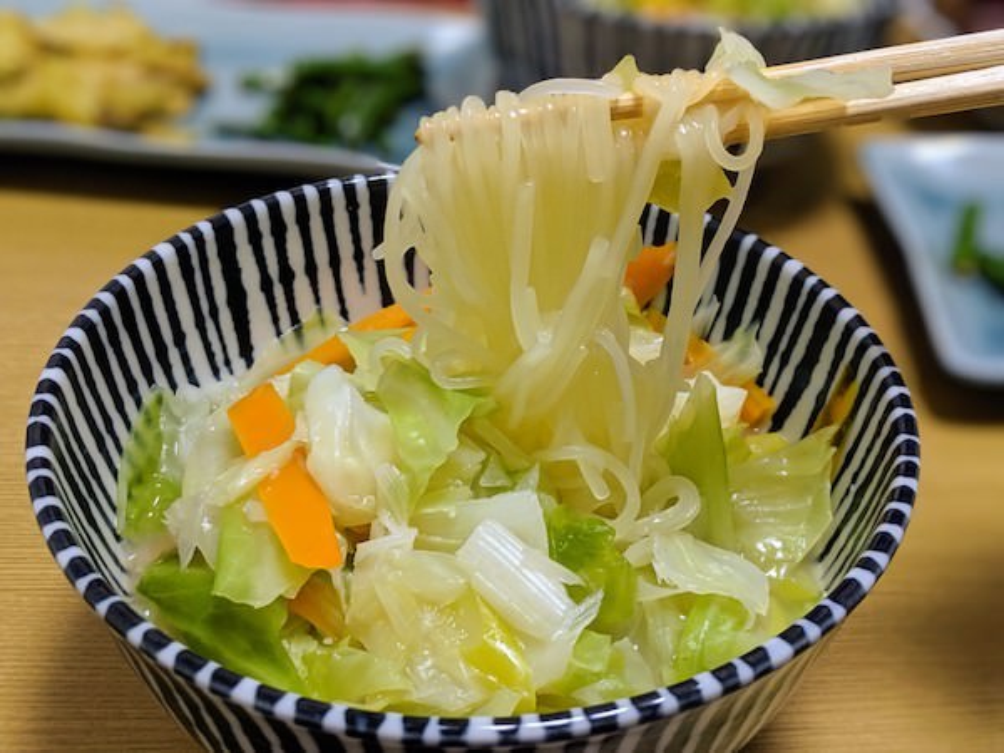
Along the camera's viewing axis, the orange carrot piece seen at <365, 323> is 13.0 inches out.
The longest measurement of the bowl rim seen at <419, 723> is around 4.6 inches.
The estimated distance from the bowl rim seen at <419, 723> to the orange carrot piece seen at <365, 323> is 4.3 inches.
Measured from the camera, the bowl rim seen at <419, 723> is 9.4 inches away.
